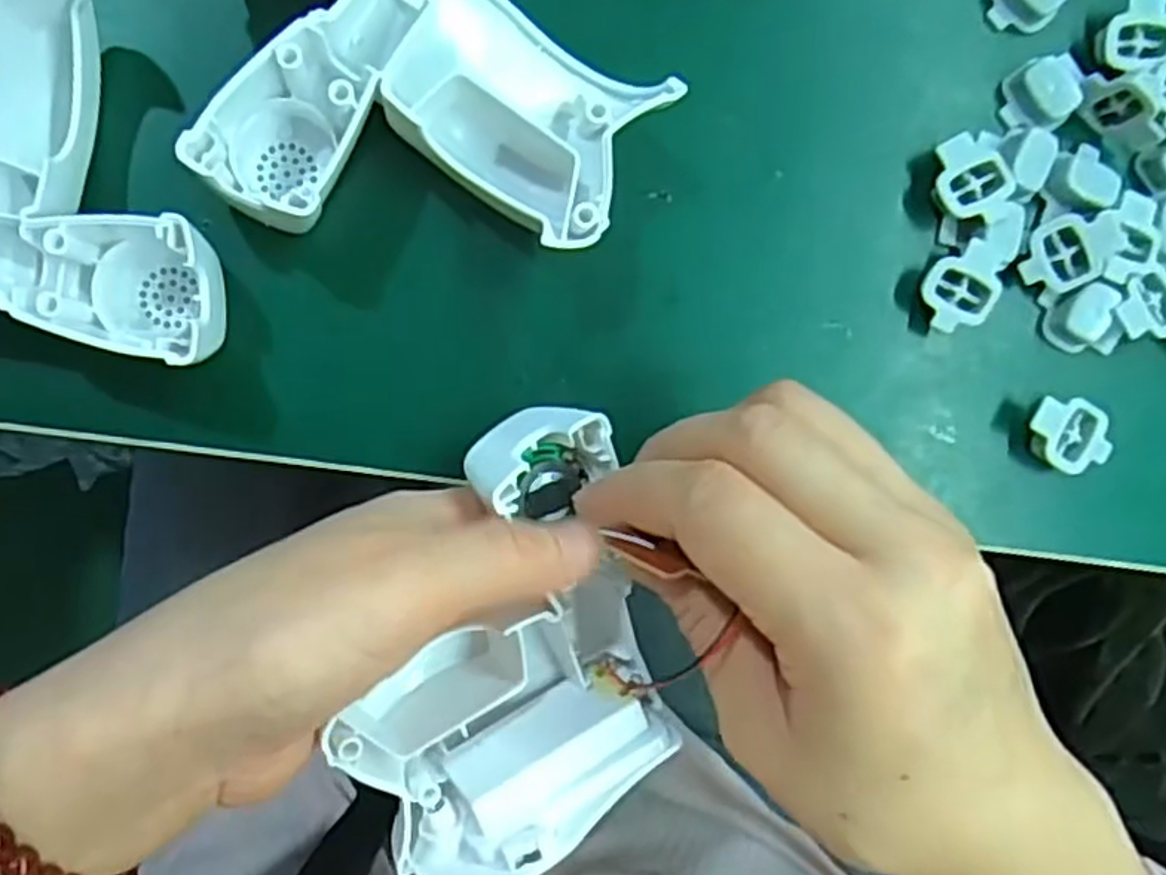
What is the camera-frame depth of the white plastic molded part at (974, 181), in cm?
27.6
